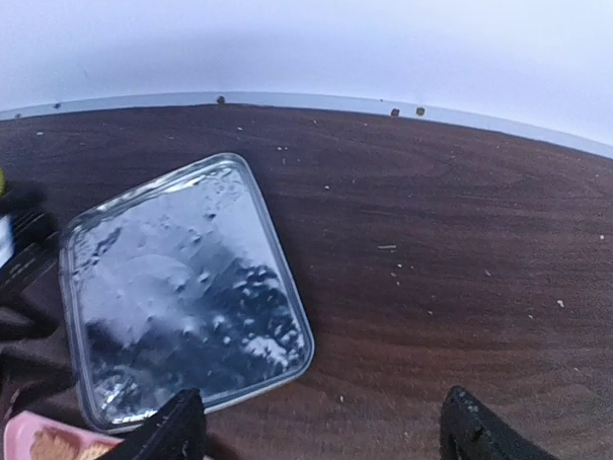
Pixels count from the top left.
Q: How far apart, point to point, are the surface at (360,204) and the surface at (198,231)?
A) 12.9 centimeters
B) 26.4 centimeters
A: A)
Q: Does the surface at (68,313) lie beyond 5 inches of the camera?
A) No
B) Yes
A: B)
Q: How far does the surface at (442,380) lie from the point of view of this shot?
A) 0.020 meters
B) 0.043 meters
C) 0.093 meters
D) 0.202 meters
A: D)
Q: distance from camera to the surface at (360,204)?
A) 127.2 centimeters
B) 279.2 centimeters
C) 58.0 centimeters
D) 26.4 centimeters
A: D)
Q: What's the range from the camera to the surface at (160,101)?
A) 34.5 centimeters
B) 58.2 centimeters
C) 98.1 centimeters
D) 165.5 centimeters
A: A)
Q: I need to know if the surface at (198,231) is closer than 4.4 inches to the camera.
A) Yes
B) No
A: B)
